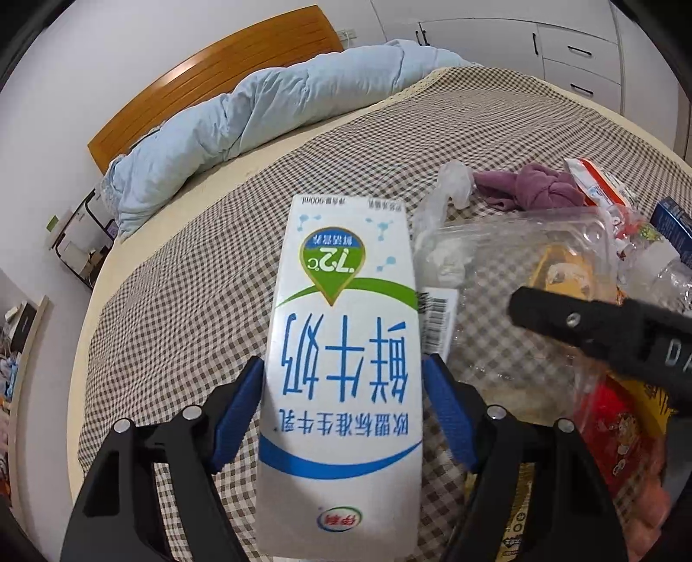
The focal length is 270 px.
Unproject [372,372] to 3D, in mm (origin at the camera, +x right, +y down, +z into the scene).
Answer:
(12, 35, 110)

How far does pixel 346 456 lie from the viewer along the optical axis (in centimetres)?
9.3

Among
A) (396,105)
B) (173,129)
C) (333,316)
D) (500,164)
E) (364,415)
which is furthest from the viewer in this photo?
(173,129)

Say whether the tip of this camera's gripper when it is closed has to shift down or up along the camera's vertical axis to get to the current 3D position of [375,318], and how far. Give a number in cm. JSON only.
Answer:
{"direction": "up", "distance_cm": 2.2}

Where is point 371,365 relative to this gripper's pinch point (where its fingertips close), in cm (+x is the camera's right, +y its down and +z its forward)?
(1.2, -0.2, -1.9)

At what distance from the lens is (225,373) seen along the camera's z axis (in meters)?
0.259

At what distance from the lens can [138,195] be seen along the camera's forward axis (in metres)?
0.718

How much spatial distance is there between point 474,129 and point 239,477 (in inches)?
24.20

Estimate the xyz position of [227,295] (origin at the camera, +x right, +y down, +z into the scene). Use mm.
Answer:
(-156, 6, 329)

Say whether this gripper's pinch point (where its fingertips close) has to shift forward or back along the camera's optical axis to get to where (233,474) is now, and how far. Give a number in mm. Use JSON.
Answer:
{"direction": "forward", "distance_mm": 51}

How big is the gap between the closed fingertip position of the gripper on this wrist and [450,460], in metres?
0.110

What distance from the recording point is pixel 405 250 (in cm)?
14.3

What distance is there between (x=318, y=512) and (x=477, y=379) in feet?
0.469

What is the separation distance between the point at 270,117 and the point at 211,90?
1.052m

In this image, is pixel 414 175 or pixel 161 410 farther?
pixel 414 175

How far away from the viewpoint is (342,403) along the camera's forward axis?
0.338ft

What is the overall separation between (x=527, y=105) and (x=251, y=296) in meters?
0.726

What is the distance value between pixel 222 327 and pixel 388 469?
0.272 m

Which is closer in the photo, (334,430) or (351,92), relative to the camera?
(334,430)

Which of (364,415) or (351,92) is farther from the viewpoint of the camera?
(351,92)

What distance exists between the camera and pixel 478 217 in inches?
10.31

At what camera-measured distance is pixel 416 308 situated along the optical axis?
127mm

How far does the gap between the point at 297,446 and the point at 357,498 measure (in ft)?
0.112

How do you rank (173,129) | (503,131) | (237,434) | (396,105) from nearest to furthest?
1. (237,434)
2. (503,131)
3. (396,105)
4. (173,129)

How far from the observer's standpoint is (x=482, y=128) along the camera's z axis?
1.255ft

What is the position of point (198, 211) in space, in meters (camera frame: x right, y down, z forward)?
(-0.380, -0.207, 0.587)

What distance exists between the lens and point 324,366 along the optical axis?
0.364 ft
